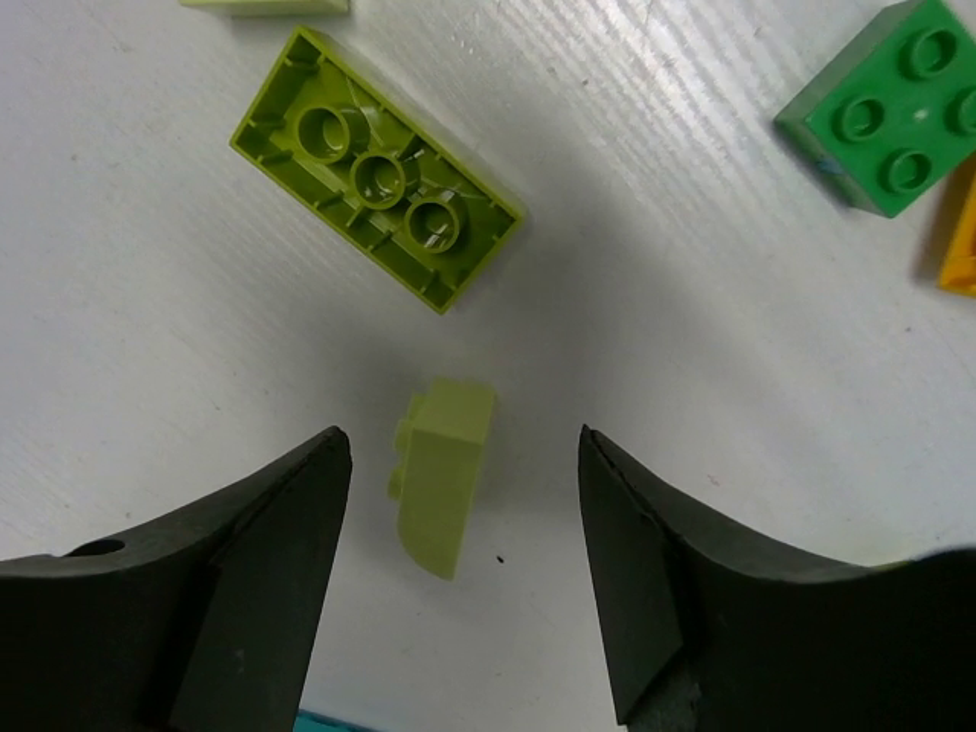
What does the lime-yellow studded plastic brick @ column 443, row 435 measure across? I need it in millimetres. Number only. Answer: 21
